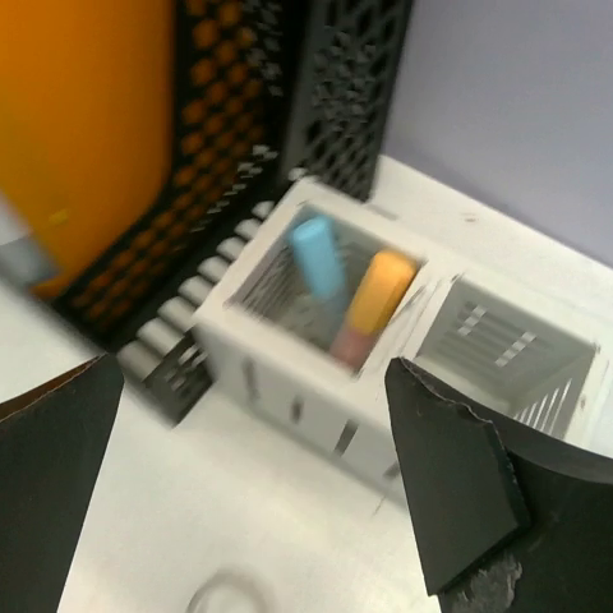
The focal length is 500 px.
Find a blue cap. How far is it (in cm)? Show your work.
Location: (312, 239)
Edge pixels: (298, 263), (337, 253)
Apparent span = √((337 − 298)² + (263 − 253)²) = 40 px
Physical span ≈ 2.5 cm
Distance from the camera = focal length × physical span / apparent span = 500 × 2.5 / 40 = 31.2 cm
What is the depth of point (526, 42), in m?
0.342
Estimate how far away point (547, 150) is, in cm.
38.5
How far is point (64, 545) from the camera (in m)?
0.112
